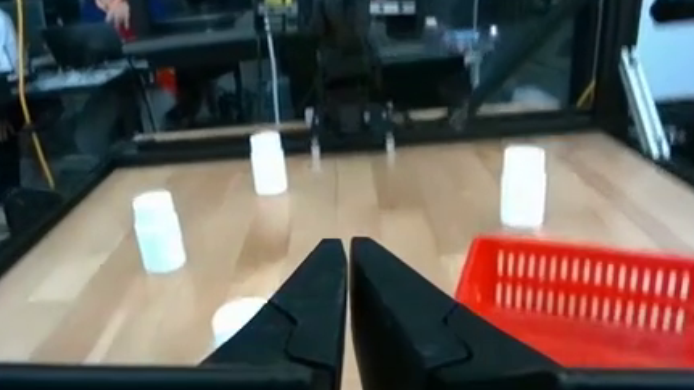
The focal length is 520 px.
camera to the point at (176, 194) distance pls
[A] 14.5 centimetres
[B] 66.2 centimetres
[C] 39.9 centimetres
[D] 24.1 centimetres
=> [B]
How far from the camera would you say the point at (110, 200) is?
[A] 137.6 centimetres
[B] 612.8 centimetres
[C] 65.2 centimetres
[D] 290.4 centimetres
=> [C]
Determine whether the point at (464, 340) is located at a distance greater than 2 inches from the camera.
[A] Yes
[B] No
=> [A]
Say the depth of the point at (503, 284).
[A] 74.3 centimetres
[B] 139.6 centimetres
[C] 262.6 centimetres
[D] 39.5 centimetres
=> [D]
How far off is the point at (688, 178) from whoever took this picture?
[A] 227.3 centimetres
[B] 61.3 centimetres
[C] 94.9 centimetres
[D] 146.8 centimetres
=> [B]
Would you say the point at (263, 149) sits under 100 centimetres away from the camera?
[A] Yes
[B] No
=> [A]
